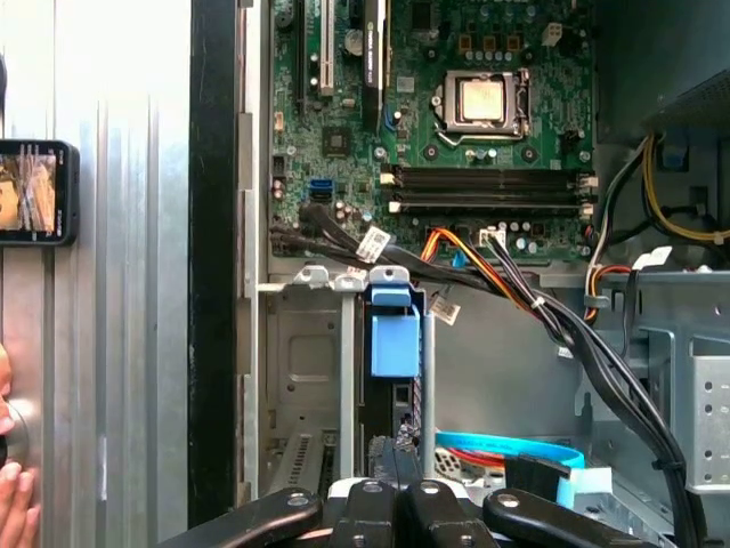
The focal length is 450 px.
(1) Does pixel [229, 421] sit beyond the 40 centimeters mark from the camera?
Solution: No
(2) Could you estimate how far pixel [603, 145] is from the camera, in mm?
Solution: 354
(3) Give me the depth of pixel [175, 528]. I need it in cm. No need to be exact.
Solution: 35
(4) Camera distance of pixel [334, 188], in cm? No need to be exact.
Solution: 33
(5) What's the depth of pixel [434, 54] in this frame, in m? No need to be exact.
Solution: 0.34
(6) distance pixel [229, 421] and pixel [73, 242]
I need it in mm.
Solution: 250
